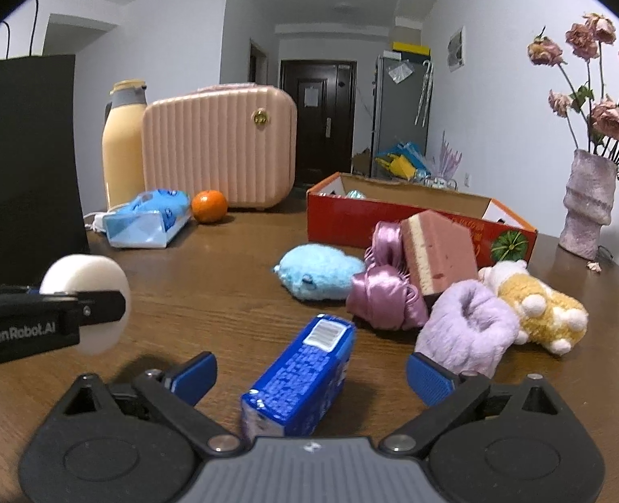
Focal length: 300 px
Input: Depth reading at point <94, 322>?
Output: 12.5 cm
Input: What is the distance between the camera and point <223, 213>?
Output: 50.7 cm
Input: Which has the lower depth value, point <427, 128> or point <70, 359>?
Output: Point <70, 359>
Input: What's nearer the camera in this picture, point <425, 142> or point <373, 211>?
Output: Point <373, 211>
